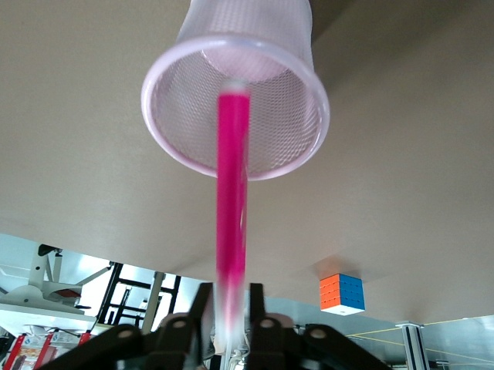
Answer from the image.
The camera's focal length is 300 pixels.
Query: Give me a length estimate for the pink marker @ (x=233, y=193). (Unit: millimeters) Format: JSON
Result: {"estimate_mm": 129}
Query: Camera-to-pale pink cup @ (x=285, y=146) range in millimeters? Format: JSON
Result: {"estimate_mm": 177}
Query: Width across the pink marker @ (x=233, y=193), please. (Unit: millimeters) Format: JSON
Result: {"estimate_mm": 13}
